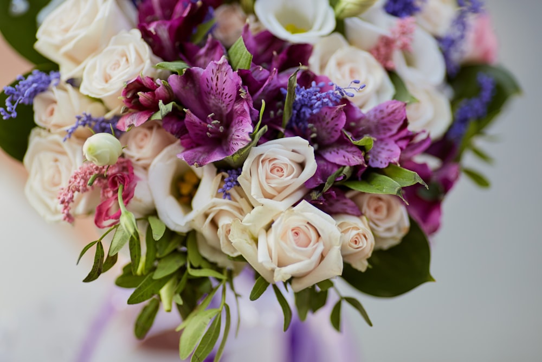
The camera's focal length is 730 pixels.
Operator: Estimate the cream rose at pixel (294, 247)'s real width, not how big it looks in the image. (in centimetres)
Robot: Around 5.2 centimetres.
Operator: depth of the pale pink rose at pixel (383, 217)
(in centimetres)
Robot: Around 39.9 centimetres.
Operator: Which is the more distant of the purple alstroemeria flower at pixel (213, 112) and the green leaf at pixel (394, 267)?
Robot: The green leaf.
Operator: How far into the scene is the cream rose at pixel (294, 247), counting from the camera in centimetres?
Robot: Around 34.9 centimetres.
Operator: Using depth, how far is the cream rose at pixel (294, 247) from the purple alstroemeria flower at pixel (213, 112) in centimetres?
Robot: Around 8.0 centimetres.
